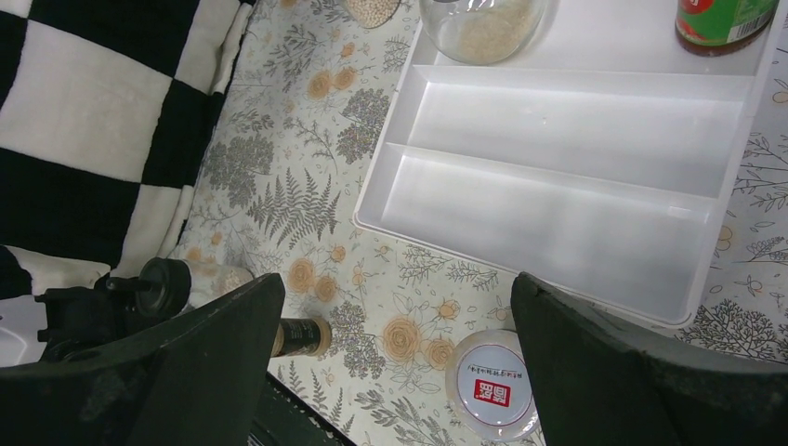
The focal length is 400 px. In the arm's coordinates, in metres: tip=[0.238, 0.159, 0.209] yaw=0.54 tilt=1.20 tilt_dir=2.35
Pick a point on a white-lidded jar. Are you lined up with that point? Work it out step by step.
White-lidded jar: at (488, 385)
Where the gripper would land if it went straight down: (533, 305)
Gap right in the image ≈ -0.006 m
Gap up in the image ≈ -0.049 m
Image right, in the arm's axes = (cos(yaw), sin(yaw)) = (cos(0.54), sin(0.54)) = (0.858, 0.514)
Image up, in the arm's axes = (-sin(yaw), cos(yaw)) = (-0.514, 0.858)
Move = gap right × image right + gap up × image up = -0.006 × (0.858, 0.514) + (-0.049) × (-0.514, 0.858) = (0.020, -0.045) m
Goal = tip + move = (0.238, 0.159) + (0.020, -0.045) = (0.258, 0.114) m
Distance to move = √(0.020² + (-0.045)²) = 0.049 m
Lined up (within 0.02 m)? 0.049 ≥ 0.02, so no
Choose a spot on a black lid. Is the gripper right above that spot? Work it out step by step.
Black lid: at (163, 301)
Where the gripper would land if it went straight down: (533, 305)
Gap right in the image ≈ -0.333 m
Gap up in the image ≈ 0.011 m
Image right, in the arm's axes = (cos(yaw), sin(yaw)) = (cos(0.54), sin(0.54)) = (0.858, 0.514)
Image up, in the arm's axes = (-sin(yaw), cos(yaw)) = (-0.514, 0.858)
Move = gap right × image right + gap up × image up = -0.333 × (0.858, 0.514) + 0.011 × (-0.514, 0.858) = (-0.291, -0.162) m
Goal = tip + move = (0.238, 0.159) + (-0.291, -0.162) = (-0.053, -0.003) m
Distance to move = √((-0.291)² + (-0.162)²) = 0.333 m
Lined up (within 0.02 m)? 0.333 ≥ 0.02, so no
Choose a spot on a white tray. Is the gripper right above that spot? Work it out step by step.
White tray: at (557, 158)
Where the gripper would land if it went straight down: (533, 305)
Gap right in the image ≈ 0.030 m
Gap up in the image ≈ 0.118 m
Image right, in the arm's axes = (cos(yaw), sin(yaw)) = (cos(0.54), sin(0.54)) = (0.858, 0.514)
Image up, in the arm's axes = (-sin(yaw), cos(yaw)) = (-0.514, 0.858)
Move = gap right × image right + gap up × image up = 0.030 × (0.858, 0.514) + 0.118 × (-0.514, 0.858) = (-0.035, 0.117) m
Goal = tip + move = (0.238, 0.159) + (-0.035, 0.117) = (0.203, 0.276) m
Distance to move = √((-0.035)² + 0.117²) = 0.122 m
Lined up (within 0.02 m)? 0.122 ≥ 0.02, so no
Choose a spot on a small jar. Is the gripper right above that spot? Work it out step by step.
Small jar: at (479, 30)
Where the gripper would land if it went straight down: (533, 305)
Gap right in the image ≈ -0.009 m
Gap up in the image ≈ 0.219 m
Image right, in the arm's axes = (cos(yaw), sin(yaw)) = (cos(0.54), sin(0.54)) = (0.858, 0.514)
Image up, in the arm's axes = (-sin(yaw), cos(yaw)) = (-0.514, 0.858)
Move = gap right × image right + gap up × image up = -0.009 × (0.858, 0.514) + 0.219 × (-0.514, 0.858) = (-0.120, 0.183) m
Goal = tip + move = (0.238, 0.159) + (-0.120, 0.183) = (0.118, 0.342) m
Distance to move = √((-0.120)² + 0.183²) = 0.219 m
Lined up (within 0.02 m)? 0.219 ≥ 0.02, so no
